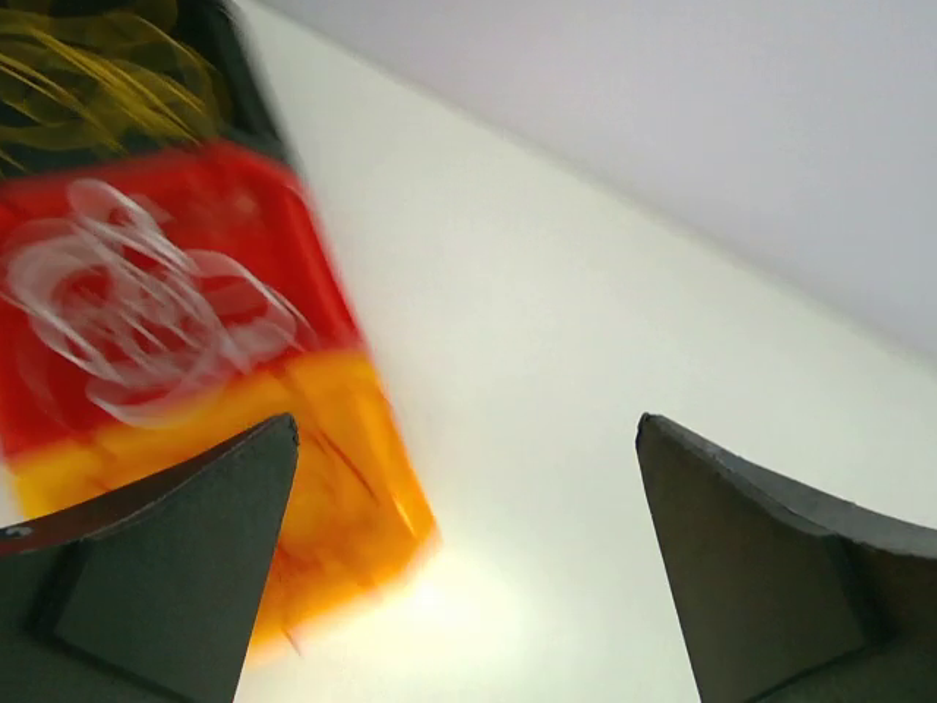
Q1. Which way is the dark tray @ (207, 25) from the fingertips, left or right, and how far? Answer in centimetres.
A1. 15.2 centimeters left to line up with the dark tray @ (207, 25).

Q2. What distance separates the dark tray @ (207, 25) from the camera? Answer in centimetres.
A2. Somewhere near 33.7 centimeters.

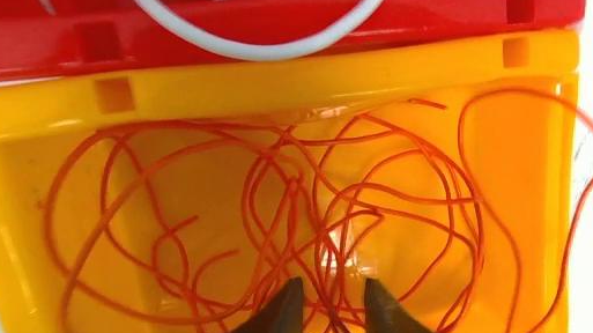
Q3. Which way is the yellow bin @ (28, 127) from the fingertips, left or right, and how far? Answer in centimetres.
A3. 5.9 centimeters left to line up with the yellow bin @ (28, 127).

Q4. What distance separates the yellow bin @ (28, 127) from the camera? Answer in centimetres.
A4. Somewhere near 8.8 centimeters.

